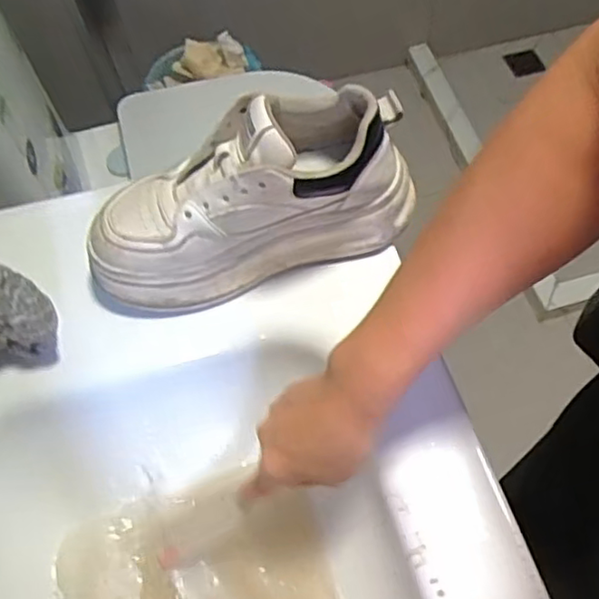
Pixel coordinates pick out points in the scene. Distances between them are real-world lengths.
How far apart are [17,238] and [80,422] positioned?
17.3cm

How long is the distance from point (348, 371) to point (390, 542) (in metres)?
0.178

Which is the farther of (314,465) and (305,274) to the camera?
(305,274)

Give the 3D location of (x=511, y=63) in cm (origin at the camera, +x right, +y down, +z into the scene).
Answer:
(56.0, -61.5, 168.4)

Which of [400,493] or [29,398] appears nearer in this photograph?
[400,493]

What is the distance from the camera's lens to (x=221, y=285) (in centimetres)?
49.8

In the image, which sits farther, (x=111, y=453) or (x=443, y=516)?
(x=111, y=453)

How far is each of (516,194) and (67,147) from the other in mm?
1005

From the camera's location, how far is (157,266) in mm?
469

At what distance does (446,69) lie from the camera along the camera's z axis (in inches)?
67.10

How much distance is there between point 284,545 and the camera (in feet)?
1.631

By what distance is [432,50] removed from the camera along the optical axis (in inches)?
65.62

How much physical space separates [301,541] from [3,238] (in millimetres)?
360

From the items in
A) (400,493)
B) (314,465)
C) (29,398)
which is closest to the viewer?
(314,465)

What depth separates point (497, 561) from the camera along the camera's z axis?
387 mm

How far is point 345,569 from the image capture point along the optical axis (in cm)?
47.6

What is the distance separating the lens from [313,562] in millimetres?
490

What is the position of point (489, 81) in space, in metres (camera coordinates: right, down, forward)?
(0.498, -0.564, 1.667)

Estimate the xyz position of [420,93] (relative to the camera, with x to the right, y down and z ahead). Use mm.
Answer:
(323, -540, 1707)

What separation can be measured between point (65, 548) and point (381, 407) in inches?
12.35

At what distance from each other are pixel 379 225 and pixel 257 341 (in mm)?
136

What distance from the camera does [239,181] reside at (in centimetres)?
43.3

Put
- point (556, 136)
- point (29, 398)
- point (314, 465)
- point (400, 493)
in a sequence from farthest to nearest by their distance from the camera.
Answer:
point (29, 398)
point (400, 493)
point (314, 465)
point (556, 136)
